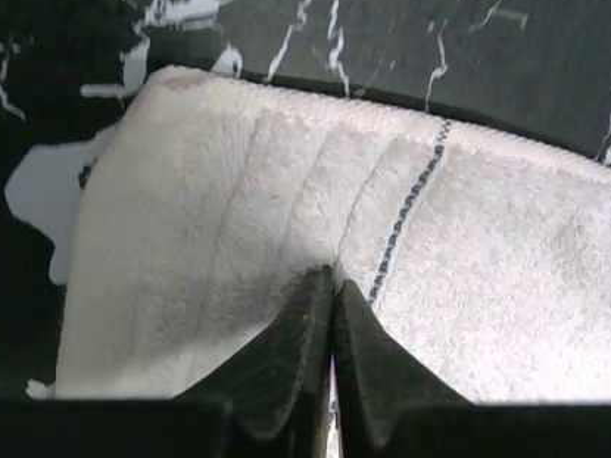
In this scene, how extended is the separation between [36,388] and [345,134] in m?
0.084

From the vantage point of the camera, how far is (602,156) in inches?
6.37

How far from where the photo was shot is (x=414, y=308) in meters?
0.165

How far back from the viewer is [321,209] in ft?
0.452

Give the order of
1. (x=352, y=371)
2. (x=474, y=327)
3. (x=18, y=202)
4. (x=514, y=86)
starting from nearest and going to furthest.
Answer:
(x=352, y=371) < (x=18, y=202) < (x=514, y=86) < (x=474, y=327)

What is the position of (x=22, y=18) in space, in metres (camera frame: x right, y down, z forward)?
(-0.044, -0.033, 0.100)

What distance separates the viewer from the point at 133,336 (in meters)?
0.138

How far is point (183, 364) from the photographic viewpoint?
0.478ft

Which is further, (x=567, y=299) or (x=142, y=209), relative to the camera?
(x=567, y=299)

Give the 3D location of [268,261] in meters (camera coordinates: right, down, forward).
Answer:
(-0.008, 0.007, 0.140)

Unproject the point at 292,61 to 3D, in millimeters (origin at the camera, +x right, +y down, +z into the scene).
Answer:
(-2, -32, 119)

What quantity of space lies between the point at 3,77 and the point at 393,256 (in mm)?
91

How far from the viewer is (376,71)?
4.97 inches

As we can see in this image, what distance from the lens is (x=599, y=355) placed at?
20.3 centimetres

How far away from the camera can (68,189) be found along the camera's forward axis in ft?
0.386

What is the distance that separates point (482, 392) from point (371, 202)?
8.6 cm

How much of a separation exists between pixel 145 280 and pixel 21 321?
0.081 feet

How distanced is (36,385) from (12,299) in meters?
0.023

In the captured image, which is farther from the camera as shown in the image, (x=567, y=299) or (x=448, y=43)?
(x=567, y=299)

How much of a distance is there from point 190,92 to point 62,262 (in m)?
0.042

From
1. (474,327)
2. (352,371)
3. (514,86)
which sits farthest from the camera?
(474,327)

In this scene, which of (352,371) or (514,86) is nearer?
(352,371)

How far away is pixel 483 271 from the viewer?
16.6cm
